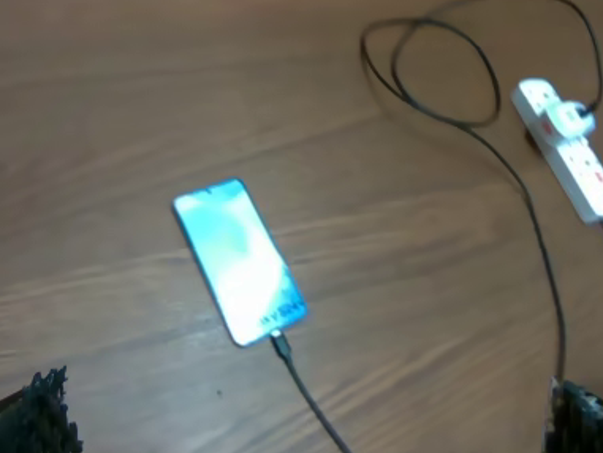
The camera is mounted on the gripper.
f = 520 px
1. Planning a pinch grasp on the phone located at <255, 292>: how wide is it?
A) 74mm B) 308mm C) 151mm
A
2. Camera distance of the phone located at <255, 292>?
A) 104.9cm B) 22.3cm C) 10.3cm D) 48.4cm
D
